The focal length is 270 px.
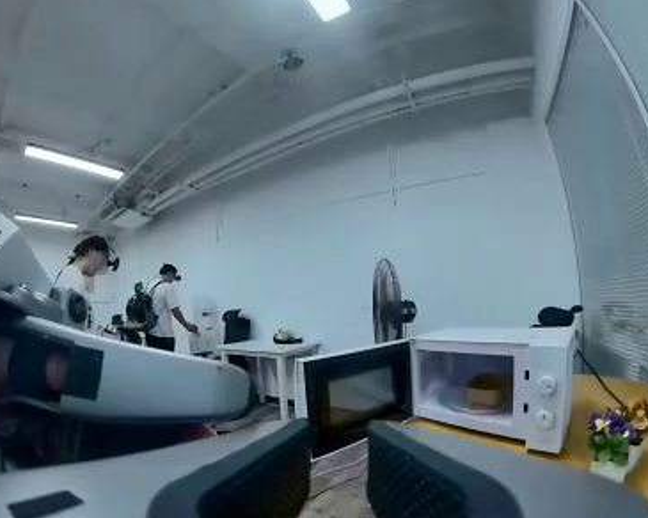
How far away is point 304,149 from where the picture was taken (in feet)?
9.941

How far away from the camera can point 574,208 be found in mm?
1349

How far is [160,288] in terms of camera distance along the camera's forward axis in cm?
282.8

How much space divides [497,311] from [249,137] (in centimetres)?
318.5

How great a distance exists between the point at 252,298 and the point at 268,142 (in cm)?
172.9

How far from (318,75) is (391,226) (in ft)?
5.432

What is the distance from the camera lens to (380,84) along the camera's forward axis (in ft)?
7.758

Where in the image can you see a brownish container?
[485,391]

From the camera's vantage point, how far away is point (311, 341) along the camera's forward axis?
2.626 metres

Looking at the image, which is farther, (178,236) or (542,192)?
(178,236)

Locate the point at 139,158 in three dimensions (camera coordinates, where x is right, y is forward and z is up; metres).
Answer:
(-2.745, 3.520, 1.522)

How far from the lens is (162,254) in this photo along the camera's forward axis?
426.6 centimetres

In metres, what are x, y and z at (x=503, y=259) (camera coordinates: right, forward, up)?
(1.375, 1.809, 0.013)

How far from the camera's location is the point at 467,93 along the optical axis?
72.46 inches

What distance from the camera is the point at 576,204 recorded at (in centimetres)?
132.0

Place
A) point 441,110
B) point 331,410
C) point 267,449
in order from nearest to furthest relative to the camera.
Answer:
point 267,449, point 331,410, point 441,110

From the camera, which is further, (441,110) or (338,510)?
(441,110)

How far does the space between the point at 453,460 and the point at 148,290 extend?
3486mm
